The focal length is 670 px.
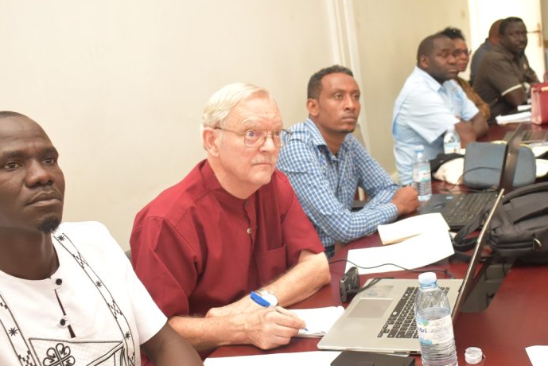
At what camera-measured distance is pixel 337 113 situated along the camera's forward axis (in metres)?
2.91

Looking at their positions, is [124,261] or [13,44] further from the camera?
[13,44]

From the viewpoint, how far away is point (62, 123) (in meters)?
2.51

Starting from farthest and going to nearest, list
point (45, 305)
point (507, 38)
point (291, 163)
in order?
point (507, 38) > point (291, 163) > point (45, 305)

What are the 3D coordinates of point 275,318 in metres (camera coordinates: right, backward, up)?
(0.00, -1.57, -0.32)

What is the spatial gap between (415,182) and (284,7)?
161 cm

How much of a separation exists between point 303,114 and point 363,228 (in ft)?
6.04

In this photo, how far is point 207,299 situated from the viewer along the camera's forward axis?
1946 mm

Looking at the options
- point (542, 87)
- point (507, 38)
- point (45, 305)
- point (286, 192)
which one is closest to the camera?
point (45, 305)

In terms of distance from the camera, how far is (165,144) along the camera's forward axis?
301 centimetres

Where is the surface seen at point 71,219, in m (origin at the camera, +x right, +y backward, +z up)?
(-0.74, -2.52, -0.13)

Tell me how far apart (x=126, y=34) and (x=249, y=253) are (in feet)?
4.15

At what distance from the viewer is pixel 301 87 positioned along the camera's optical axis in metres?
4.16

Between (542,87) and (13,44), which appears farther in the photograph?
(542,87)

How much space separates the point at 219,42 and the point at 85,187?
117 centimetres

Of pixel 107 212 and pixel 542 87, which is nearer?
pixel 107 212

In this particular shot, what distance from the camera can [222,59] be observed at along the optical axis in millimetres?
3418

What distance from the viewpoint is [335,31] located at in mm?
4573

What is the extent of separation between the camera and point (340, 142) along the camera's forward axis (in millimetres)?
2999

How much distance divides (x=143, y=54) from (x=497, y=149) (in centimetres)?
155

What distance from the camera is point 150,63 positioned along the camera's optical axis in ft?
9.63

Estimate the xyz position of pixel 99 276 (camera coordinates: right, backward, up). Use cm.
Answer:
(-39, -152, -21)

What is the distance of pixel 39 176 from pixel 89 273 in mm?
271
